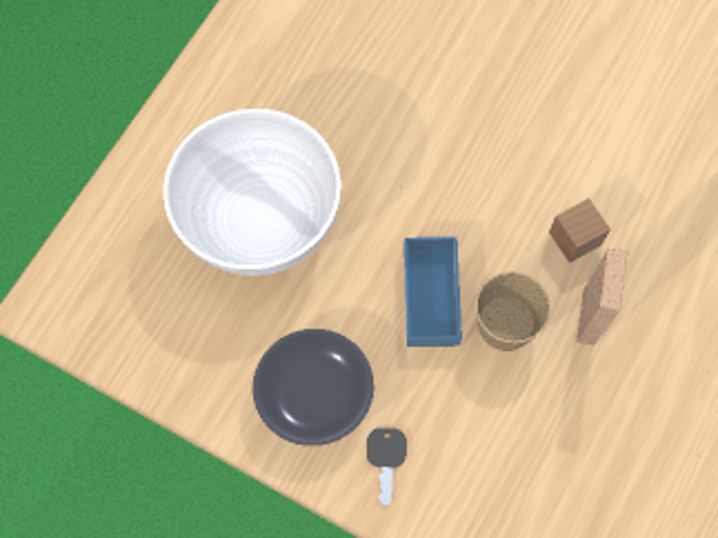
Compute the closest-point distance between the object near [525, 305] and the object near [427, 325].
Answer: ~0.010 m.
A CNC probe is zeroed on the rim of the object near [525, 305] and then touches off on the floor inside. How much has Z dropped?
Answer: ~0.033 m.
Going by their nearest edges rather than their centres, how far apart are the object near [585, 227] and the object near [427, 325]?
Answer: ~0.069 m.
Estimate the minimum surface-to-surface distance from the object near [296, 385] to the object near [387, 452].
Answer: ~0.014 m.
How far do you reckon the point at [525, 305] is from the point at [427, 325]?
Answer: ~0.071 m.
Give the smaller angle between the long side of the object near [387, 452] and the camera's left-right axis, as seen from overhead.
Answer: ~88°.
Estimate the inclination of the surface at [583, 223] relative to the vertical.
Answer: ~90°.
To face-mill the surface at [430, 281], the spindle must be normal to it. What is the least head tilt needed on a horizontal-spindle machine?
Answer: ~90°.
